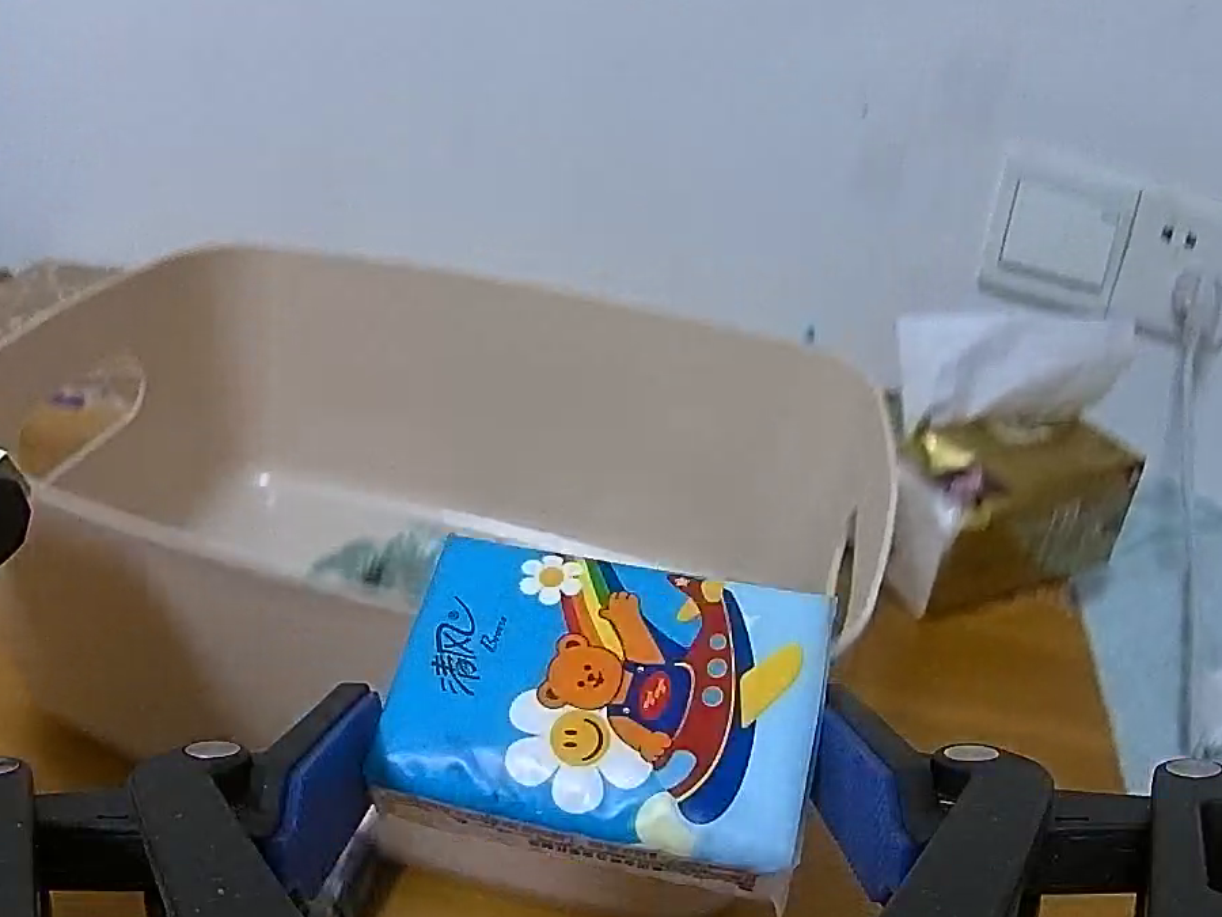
<question>If the frame stays fixed, which way must the picture move to put the beige basket at column 314, row 402 in the centre, left or right?</question>
<answer>Right</answer>
<question>If the image is covered over from the top downward, is the blue cartoon tissue pack hidden before the wall socket?</question>
<answer>No</answer>
<question>Which way in the image should the wall socket be dragged so it ends up nearer the blue cartoon tissue pack, left or right?</question>
<answer>Left</answer>
<question>Considering only the blue cartoon tissue pack and the wall socket, is the blue cartoon tissue pack in the foreground or the background?</question>
<answer>The foreground</answer>
<question>Scanning the photo from right to left, which object comes up first: the blue cartoon tissue pack or the wall socket?</question>
<answer>The wall socket</answer>
<question>Would the blue cartoon tissue pack need a longer hook than the wall socket to pull it in to the camera?</question>
<answer>No</answer>
